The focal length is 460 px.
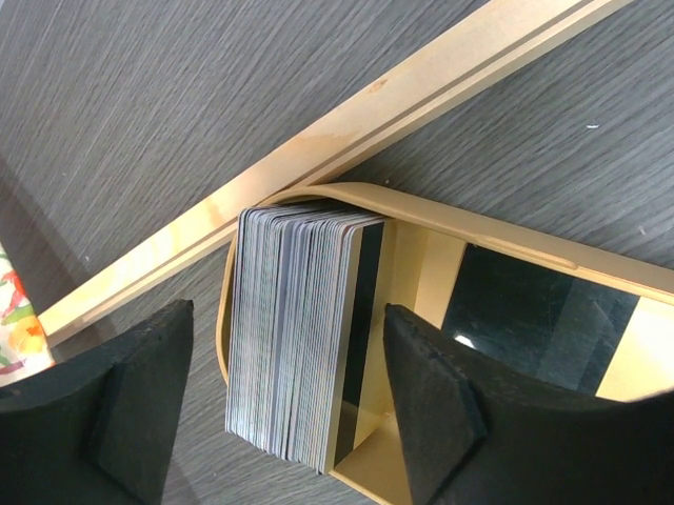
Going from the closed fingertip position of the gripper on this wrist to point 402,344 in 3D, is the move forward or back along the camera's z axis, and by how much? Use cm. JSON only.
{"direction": "back", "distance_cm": 1.9}

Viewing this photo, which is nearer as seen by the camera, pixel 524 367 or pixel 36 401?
pixel 36 401

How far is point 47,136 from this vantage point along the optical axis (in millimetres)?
268

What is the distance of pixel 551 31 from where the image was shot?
4.73 inches

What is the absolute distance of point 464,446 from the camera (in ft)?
0.278

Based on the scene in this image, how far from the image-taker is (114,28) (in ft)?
0.741

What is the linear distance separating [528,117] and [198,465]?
0.251 metres

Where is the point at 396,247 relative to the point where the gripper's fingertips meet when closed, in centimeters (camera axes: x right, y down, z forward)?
(3.6, -2.0, 1.0)

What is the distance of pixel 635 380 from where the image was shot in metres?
0.154

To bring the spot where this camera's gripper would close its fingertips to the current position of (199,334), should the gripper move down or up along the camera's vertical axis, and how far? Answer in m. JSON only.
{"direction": "down", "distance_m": 0.026}

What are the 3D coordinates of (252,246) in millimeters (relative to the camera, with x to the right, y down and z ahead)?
(-28, -2, 145)

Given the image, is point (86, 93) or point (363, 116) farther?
point (86, 93)

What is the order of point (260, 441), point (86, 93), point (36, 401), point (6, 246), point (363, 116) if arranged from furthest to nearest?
point (6, 246) → point (86, 93) → point (260, 441) → point (363, 116) → point (36, 401)

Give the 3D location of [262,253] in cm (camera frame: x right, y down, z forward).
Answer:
(-2.4, 0.0, 14.4)

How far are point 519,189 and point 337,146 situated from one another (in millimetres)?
67

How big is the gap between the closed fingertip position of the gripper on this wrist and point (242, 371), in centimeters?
2.9

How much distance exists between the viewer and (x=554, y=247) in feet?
0.443

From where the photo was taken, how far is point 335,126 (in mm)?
139

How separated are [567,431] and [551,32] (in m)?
0.105

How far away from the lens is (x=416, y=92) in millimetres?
128

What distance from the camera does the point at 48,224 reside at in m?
0.284

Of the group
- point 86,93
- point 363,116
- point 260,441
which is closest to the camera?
point 363,116

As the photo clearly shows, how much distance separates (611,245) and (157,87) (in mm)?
207

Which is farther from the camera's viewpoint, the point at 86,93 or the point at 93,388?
the point at 86,93

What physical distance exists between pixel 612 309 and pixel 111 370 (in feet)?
0.486

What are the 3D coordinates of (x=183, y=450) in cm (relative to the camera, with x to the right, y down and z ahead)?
(-9.4, 12.1, 26.8)

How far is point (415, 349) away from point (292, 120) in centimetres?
11.9
